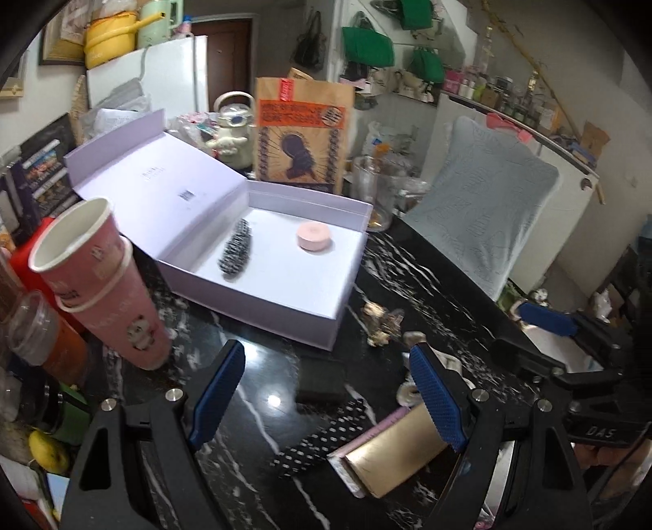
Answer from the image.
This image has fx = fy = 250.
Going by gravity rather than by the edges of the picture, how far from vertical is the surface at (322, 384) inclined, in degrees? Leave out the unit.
85
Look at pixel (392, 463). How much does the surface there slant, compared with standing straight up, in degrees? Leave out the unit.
89
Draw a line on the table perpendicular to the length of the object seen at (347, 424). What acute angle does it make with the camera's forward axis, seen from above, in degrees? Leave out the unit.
41
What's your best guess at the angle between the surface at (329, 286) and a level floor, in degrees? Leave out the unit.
2
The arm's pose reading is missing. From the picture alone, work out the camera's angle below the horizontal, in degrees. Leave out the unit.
44
